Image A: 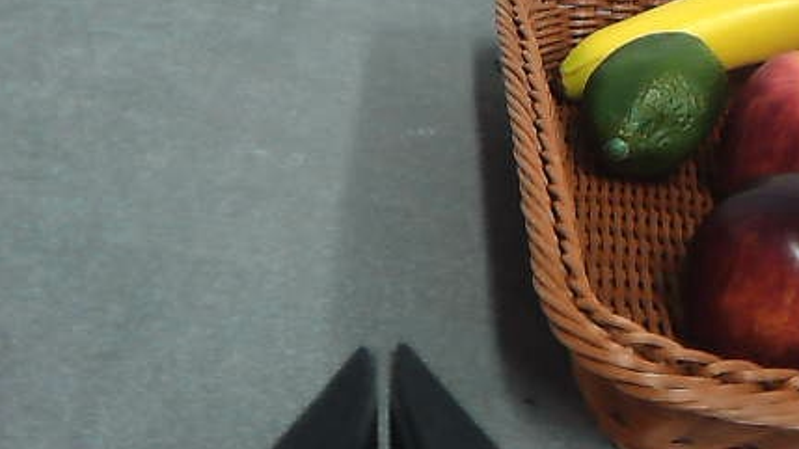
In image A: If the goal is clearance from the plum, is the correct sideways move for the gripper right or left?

left

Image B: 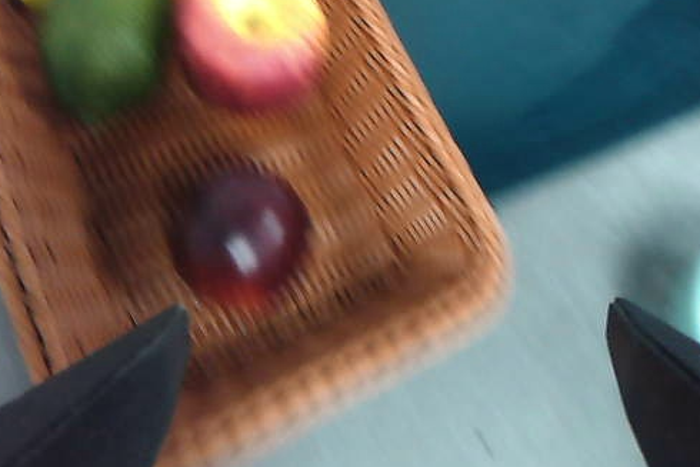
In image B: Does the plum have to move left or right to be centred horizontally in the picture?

right

